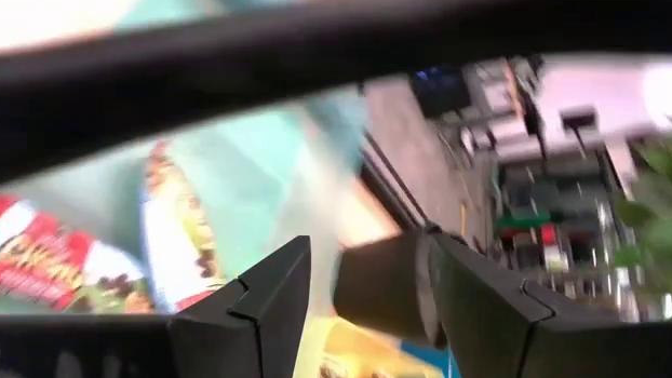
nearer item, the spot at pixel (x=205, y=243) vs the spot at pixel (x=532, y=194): spot at pixel (x=205, y=243)
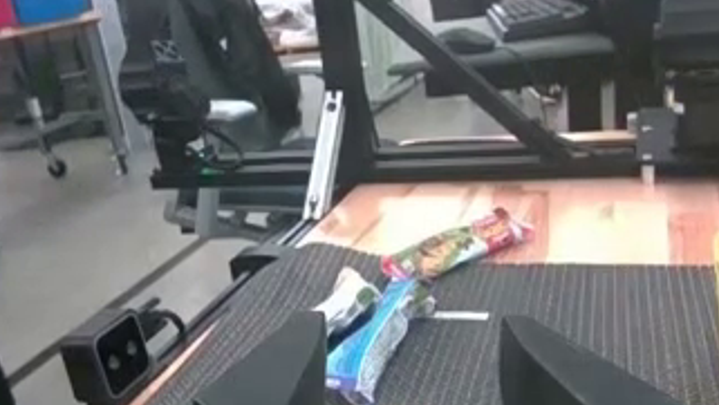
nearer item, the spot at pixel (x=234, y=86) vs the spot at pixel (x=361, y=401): spot at pixel (x=361, y=401)
